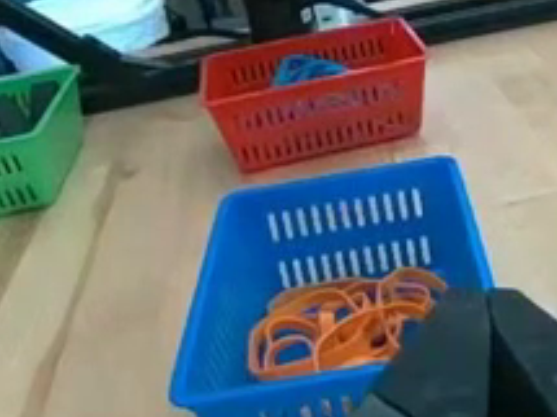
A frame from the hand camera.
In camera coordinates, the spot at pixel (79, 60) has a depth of 29.3 in.
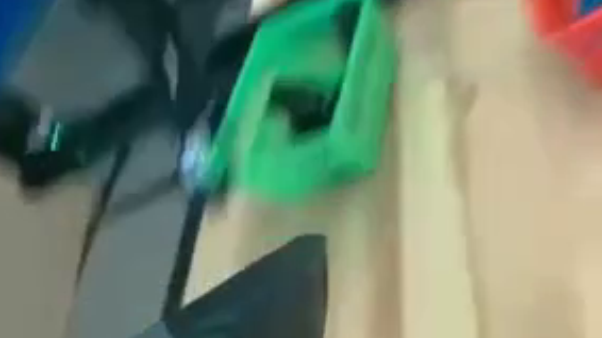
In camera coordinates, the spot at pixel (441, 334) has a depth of 13.7 in.
